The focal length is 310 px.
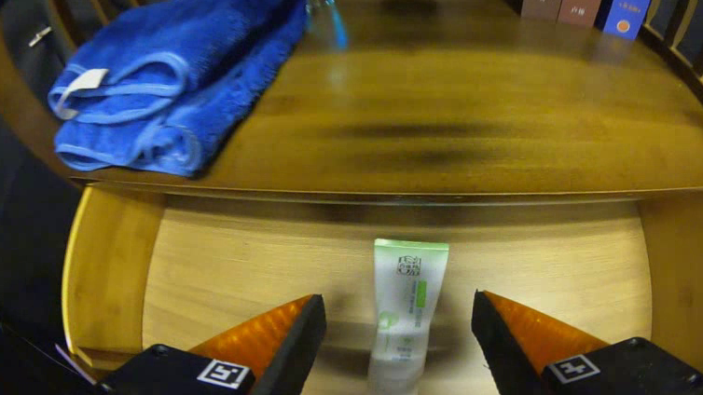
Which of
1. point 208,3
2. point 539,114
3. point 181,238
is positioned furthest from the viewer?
point 181,238

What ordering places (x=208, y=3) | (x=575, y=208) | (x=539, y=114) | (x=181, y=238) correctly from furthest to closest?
(x=181, y=238)
(x=575, y=208)
(x=208, y=3)
(x=539, y=114)

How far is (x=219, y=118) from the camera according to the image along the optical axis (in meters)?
0.151

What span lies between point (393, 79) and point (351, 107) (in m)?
0.034

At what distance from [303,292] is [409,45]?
21.4 centimetres

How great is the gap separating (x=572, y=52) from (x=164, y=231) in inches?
15.55

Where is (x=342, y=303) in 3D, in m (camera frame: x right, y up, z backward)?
(-0.008, -0.086, -0.205)

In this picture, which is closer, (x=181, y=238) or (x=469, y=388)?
(x=469, y=388)

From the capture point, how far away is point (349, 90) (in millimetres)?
165

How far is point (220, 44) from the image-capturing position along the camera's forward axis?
135 mm

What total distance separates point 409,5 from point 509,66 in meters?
0.130

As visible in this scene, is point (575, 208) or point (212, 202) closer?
point (575, 208)

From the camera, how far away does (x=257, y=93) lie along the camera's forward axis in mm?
173

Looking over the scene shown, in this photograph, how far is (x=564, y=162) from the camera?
0.115 metres

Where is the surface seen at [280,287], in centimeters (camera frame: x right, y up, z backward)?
(-5.6, -7.8, -21.9)

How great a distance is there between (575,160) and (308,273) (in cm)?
19.2

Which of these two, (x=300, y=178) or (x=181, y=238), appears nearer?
(x=300, y=178)

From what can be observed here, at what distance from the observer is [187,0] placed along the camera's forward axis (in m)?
0.171

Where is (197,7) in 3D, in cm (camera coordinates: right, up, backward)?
(-11.9, 14.9, -15.5)

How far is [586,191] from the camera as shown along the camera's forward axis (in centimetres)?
10.5

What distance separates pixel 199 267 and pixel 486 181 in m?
0.239

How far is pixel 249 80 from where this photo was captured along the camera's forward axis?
0.165 m

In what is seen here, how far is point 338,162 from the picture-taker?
141 mm
